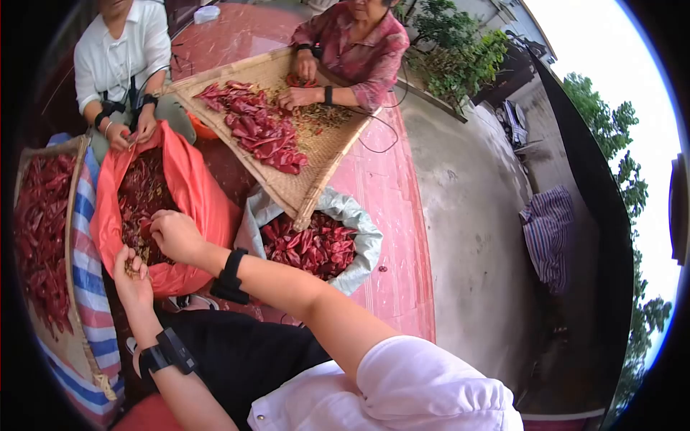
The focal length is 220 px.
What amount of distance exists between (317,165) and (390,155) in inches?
56.38

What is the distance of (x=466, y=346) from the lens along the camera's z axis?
2284 millimetres

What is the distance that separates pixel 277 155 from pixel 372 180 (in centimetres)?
105.4

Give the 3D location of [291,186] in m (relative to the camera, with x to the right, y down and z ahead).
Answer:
(-0.147, -0.057, 0.537)

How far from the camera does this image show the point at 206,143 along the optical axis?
879 mm

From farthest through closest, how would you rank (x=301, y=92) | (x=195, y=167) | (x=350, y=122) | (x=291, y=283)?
(x=350, y=122) > (x=301, y=92) > (x=195, y=167) > (x=291, y=283)

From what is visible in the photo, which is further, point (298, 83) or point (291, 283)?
point (298, 83)

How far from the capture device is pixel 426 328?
1.75 meters

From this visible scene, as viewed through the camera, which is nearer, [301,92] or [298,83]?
[301,92]

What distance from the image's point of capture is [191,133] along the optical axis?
0.65 meters

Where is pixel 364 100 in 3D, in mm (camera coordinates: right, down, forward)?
(45, -349, 649)

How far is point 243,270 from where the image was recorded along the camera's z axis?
28.4 centimetres

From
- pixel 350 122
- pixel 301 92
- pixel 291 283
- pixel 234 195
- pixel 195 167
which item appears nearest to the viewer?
pixel 291 283

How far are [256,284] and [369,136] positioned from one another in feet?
5.07

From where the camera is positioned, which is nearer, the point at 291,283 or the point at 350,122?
the point at 291,283

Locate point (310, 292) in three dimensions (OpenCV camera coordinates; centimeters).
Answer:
(-5.4, 11.4, 28.4)

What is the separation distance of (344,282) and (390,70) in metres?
0.74

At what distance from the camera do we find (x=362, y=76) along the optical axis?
0.73m

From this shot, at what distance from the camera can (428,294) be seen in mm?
1998

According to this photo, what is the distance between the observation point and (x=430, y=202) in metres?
2.82

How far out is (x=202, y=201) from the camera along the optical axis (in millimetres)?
447

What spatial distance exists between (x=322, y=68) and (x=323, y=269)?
0.78 metres

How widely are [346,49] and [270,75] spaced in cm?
30.5
